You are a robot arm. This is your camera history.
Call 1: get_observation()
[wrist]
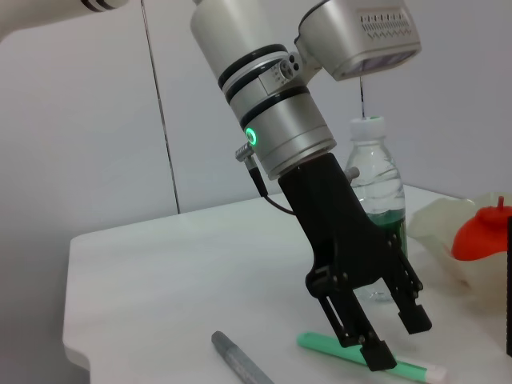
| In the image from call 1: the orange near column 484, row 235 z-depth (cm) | 47 |
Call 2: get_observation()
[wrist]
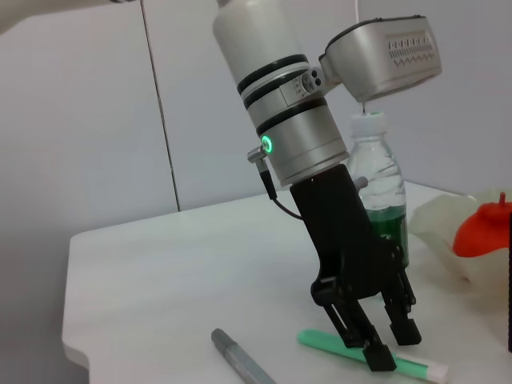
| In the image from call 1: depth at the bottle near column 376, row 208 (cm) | 45 |
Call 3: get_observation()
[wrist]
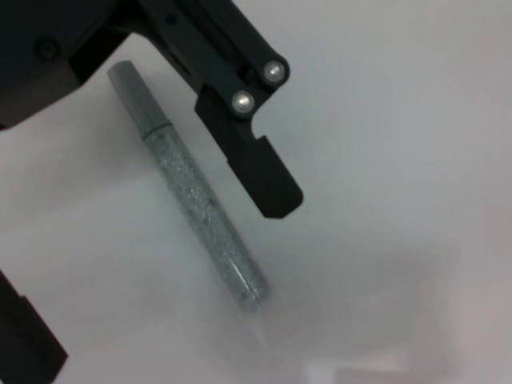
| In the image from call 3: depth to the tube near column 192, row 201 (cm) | 19 |
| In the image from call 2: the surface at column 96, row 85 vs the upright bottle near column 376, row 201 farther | surface at column 96, row 85 |
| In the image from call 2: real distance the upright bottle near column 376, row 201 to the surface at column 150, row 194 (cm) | 55 |
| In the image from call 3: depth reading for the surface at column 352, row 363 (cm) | 19 |
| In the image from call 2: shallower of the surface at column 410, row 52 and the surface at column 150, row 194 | surface at column 410, row 52 |
